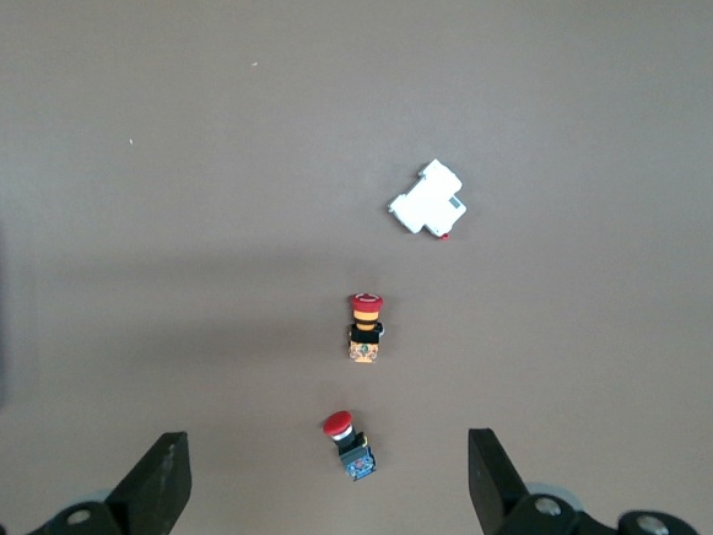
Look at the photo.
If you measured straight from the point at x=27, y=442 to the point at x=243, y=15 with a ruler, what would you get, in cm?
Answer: About 57.7 cm
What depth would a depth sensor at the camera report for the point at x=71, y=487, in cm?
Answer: About 59.9 cm
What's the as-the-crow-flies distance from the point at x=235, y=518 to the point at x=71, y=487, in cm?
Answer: About 20.9 cm
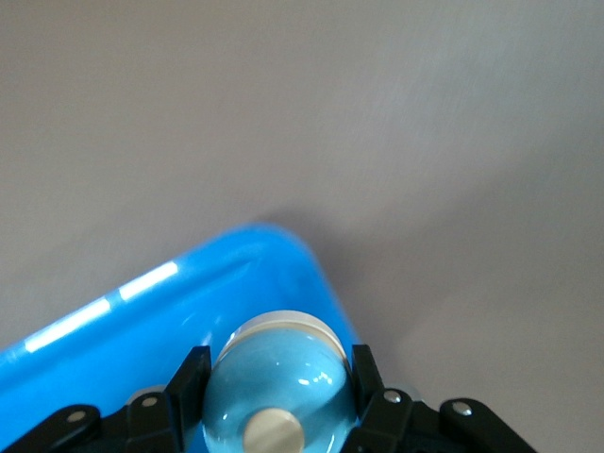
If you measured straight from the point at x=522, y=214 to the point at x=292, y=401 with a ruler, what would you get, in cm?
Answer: About 18.0 cm
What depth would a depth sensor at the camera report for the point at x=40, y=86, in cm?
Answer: About 22.3 cm
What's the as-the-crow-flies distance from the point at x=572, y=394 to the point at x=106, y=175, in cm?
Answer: About 32.1 cm
